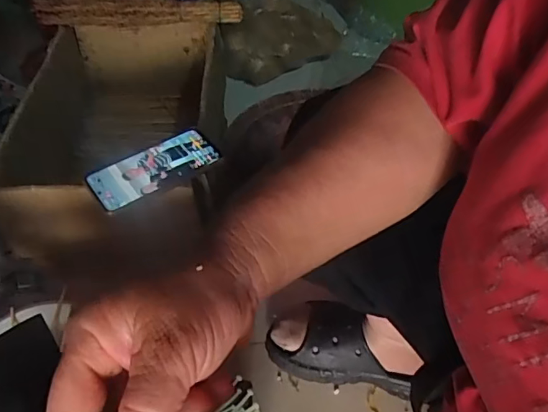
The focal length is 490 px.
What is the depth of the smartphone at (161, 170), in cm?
61.2
